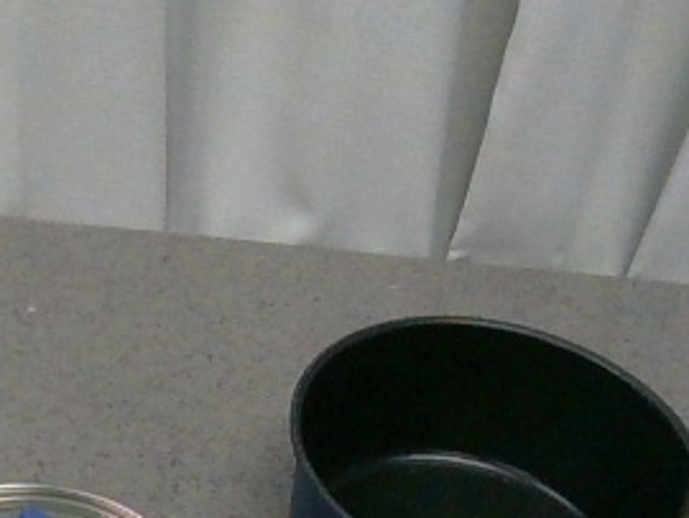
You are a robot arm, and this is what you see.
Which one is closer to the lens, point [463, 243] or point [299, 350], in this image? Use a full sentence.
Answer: Between point [463, 243] and point [299, 350], the one closer to the camera is point [299, 350].
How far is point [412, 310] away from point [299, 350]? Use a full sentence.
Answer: Taking depth into account, point [412, 310] and point [299, 350] are 9.2 centimetres apart.
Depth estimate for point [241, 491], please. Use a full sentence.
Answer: From where the picture was taken, point [241, 491] is about 49.7 centimetres away.
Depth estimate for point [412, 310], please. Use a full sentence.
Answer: Seen from the camera, point [412, 310] lies at a depth of 66.6 centimetres.
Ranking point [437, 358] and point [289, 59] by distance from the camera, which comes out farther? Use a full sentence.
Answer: Comparing point [437, 358] with point [289, 59], the object at greater depth is point [289, 59].
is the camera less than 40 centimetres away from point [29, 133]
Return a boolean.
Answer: false
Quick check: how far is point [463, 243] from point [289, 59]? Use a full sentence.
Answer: The actual distance between point [463, 243] and point [289, 59] is close to 17.6 centimetres.
